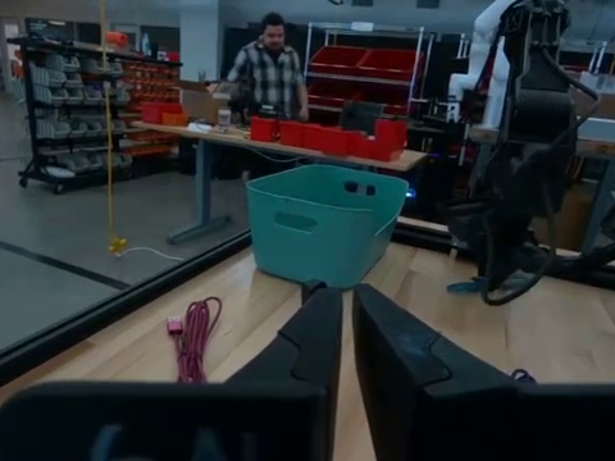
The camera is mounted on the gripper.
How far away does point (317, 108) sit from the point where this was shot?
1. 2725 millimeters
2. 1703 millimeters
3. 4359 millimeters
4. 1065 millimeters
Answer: 3
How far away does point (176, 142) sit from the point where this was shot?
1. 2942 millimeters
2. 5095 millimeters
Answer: 2
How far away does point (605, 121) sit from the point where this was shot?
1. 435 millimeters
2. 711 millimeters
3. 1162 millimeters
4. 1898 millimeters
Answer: 4
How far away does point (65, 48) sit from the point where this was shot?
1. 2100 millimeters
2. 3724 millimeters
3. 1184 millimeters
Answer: 2
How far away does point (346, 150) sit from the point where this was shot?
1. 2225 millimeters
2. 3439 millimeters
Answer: 1
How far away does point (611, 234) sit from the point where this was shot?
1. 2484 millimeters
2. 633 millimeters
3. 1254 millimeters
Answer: 1
